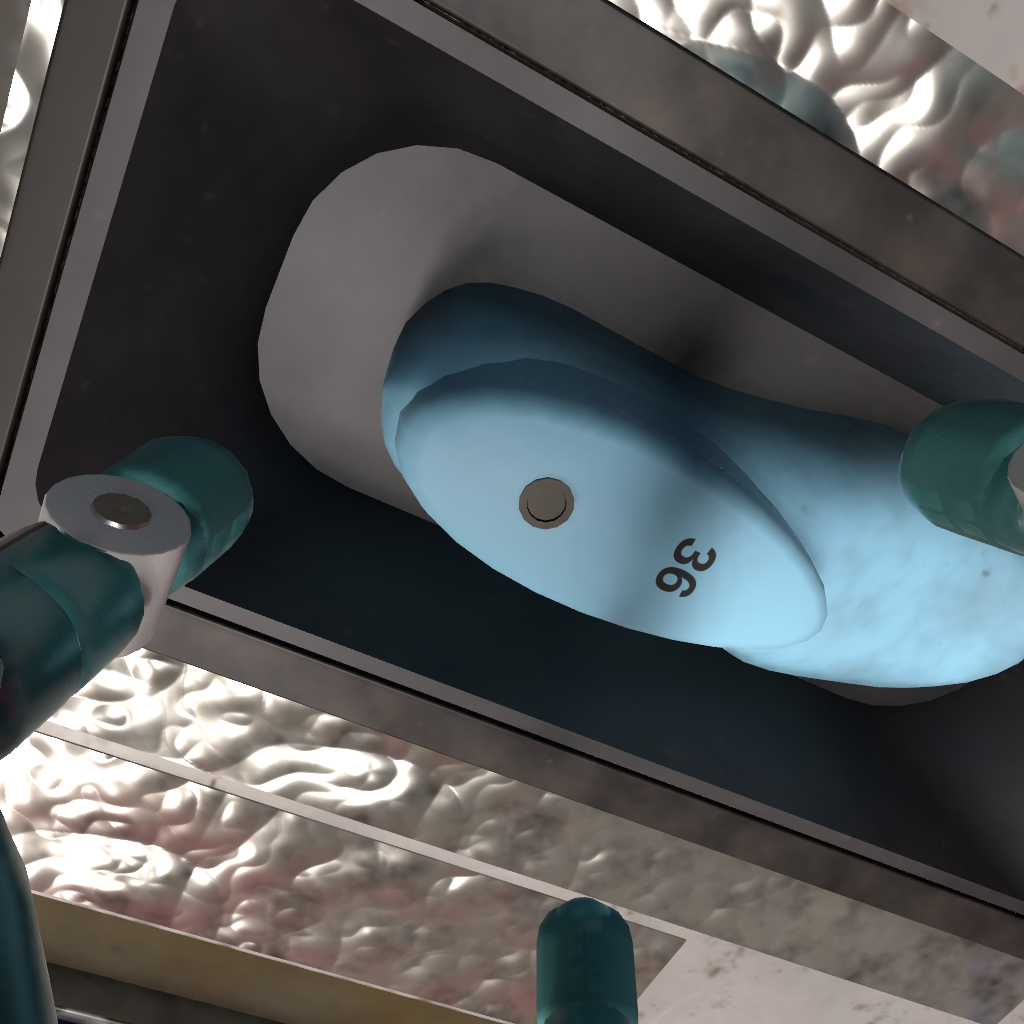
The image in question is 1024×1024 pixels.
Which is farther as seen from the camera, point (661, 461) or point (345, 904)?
point (345, 904)

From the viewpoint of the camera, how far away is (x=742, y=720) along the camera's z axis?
10.76 inches

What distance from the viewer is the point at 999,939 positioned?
28.1 centimetres

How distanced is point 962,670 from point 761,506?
12.7 cm

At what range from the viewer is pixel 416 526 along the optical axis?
0.27m

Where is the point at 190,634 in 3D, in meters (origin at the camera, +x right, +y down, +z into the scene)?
(-0.082, 0.031, 0.214)

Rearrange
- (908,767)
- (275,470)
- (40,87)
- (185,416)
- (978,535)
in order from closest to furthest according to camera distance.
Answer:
(978,535)
(40,87)
(185,416)
(275,470)
(908,767)

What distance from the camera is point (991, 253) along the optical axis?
18.3cm

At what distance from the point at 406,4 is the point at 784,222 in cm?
8.8

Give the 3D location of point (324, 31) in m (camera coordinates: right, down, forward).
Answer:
(-0.039, -0.100, 0.175)

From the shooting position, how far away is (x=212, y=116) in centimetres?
18.0

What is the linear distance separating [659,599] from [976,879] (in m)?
0.17

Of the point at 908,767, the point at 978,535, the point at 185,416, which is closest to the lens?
the point at 978,535

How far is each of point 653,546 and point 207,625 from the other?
0.374 feet

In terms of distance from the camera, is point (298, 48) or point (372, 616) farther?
point (372, 616)

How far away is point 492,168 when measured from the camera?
0.23 meters

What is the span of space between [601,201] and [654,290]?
3.8 centimetres

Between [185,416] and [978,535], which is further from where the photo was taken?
[185,416]

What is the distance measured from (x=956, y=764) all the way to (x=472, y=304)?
9.29 inches

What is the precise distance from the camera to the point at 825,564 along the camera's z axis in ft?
0.72

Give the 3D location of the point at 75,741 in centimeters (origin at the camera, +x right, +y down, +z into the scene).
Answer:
(-12.0, 6.3, 23.1)

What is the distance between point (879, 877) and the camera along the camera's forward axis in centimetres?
26.5

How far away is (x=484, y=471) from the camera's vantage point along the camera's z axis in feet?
0.60
